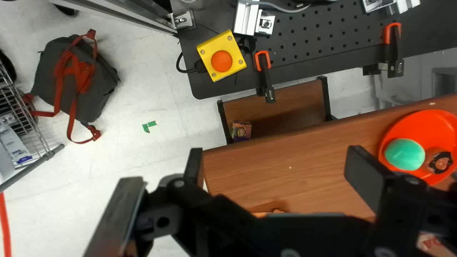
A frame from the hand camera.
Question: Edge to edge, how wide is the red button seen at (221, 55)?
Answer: 4.3 cm

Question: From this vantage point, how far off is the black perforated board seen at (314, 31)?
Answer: 52.4 cm

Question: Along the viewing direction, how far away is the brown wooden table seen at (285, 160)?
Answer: 57.1 cm

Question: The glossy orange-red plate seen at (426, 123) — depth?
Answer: 55.6 cm

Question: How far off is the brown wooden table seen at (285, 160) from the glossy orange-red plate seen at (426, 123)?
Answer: 30.6 cm

